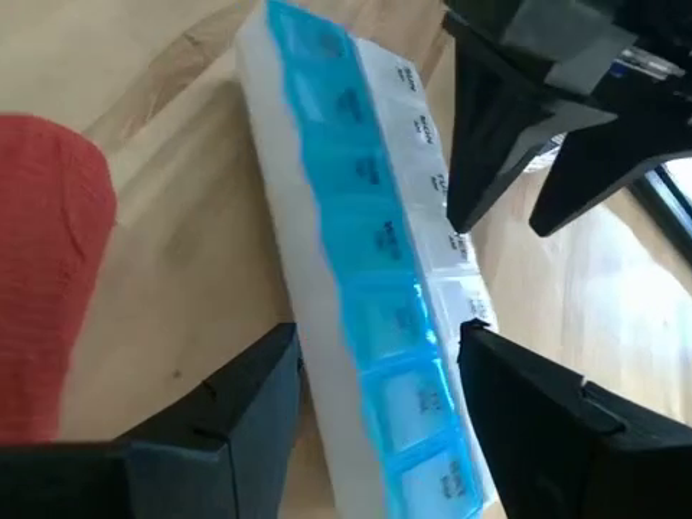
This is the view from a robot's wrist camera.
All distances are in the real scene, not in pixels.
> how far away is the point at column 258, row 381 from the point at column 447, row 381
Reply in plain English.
Approximately 103 mm.
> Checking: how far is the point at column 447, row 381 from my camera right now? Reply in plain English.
162 mm, roughly.
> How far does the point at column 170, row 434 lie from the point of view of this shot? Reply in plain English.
Somewhere near 58 mm.
